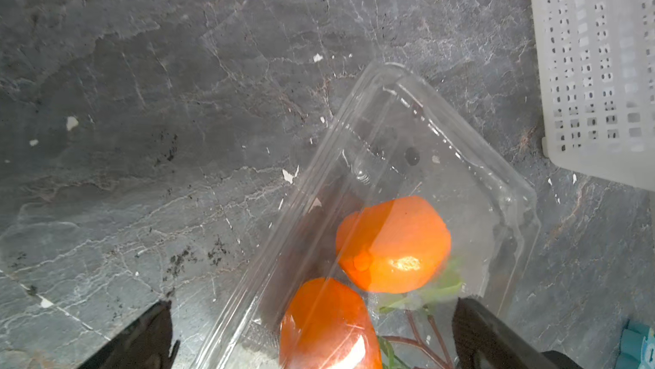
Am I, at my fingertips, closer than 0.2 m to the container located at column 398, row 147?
yes
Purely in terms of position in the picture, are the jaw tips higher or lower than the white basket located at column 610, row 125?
lower
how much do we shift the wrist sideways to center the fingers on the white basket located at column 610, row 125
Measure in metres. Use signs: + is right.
+0.233
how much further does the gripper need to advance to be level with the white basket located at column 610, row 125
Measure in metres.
0.152
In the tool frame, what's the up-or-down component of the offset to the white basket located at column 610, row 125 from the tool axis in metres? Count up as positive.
+0.007
